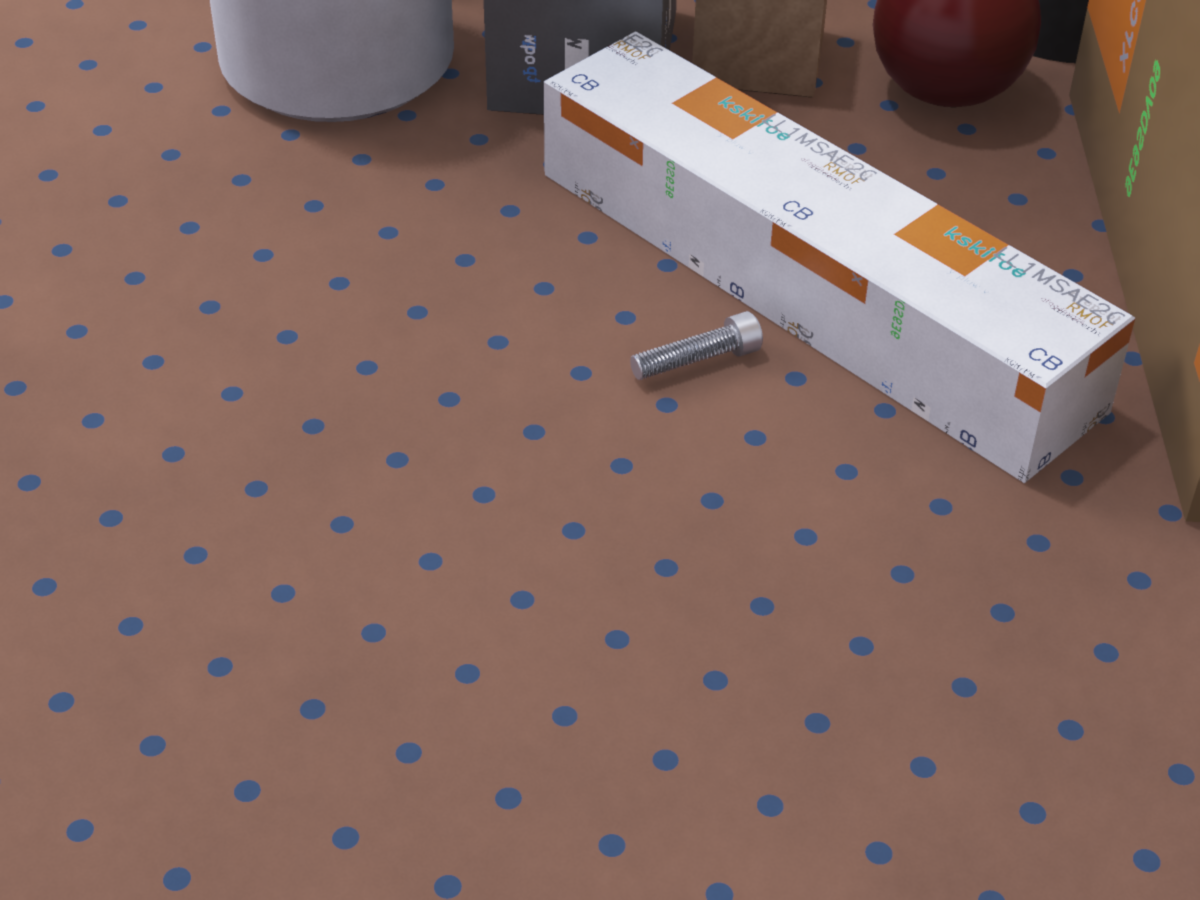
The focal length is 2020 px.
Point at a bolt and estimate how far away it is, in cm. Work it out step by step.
Pixel: (701, 347)
Opposite edges: (632, 368), (760, 328)
Apparent size = √((760 - 632)² + (368 - 328)²) = 134 px
Physical size ≈ 4.1 cm
Depth = focal length × physical size / apparent size = 2020 × 4.1 / 134 = 61.8 cm
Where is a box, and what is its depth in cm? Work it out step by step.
Pixel: (838, 253)
Opposite edges: (544, 87), (1105, 415)
Apparent size = √((1105 - 544)² + (415 - 87)²) = 650 px
Physical size ≈ 20.5 cm
Depth = focal length × physical size / apparent size = 2020 × 20.5 / 650 = 63.7 cm
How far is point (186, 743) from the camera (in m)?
0.509
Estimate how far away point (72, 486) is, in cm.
57.2
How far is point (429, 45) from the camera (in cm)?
69.0
